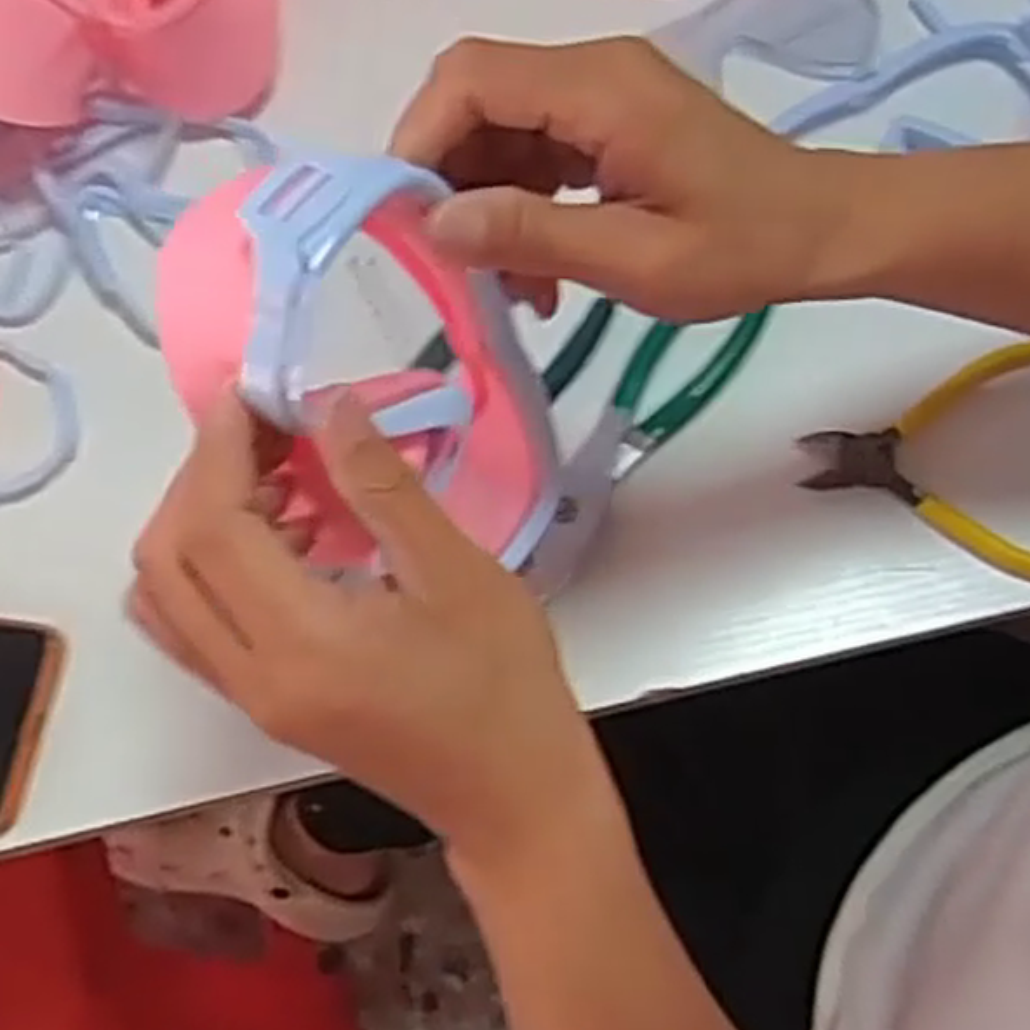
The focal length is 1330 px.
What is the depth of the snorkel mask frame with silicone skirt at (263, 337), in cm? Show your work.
Edges: (352, 157), (352, 571)
Actual size ≈ 11.6 cm
Size in the image = 571 - 157 = 414 px
Depth = focal length * actual size / size in the image = 1330 * 11.6 / 414 = 37.3 cm
